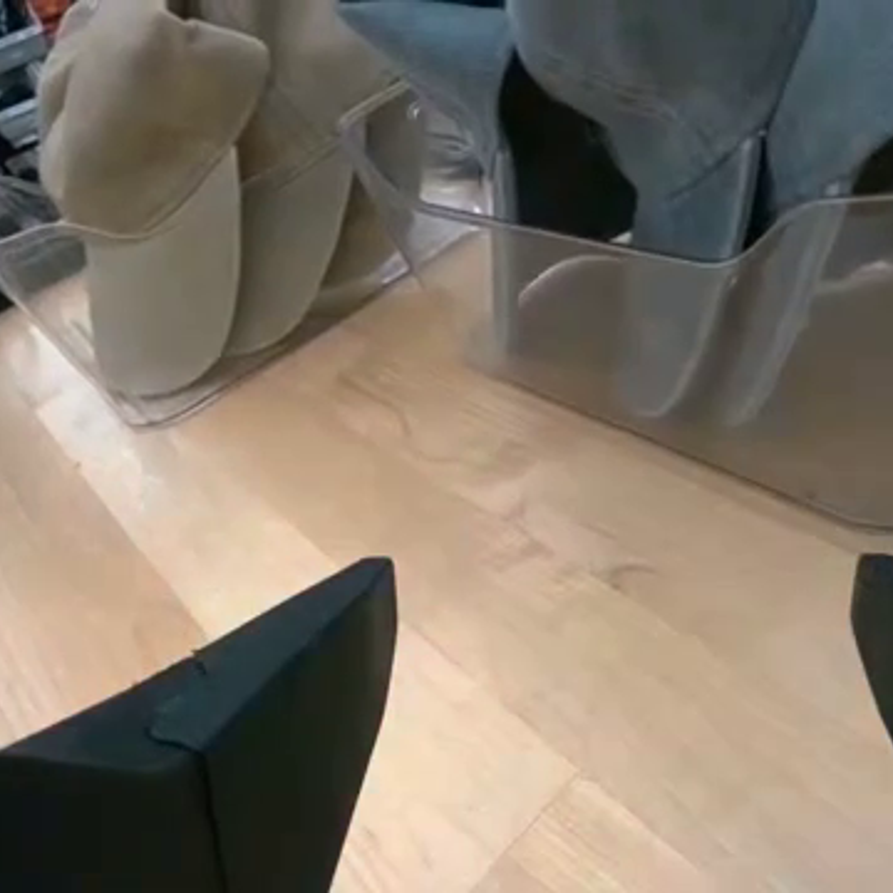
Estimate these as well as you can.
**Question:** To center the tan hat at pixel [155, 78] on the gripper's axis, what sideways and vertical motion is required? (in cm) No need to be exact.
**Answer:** left by 17 and up by 8

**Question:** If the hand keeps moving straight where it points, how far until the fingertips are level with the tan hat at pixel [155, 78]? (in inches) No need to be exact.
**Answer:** 10

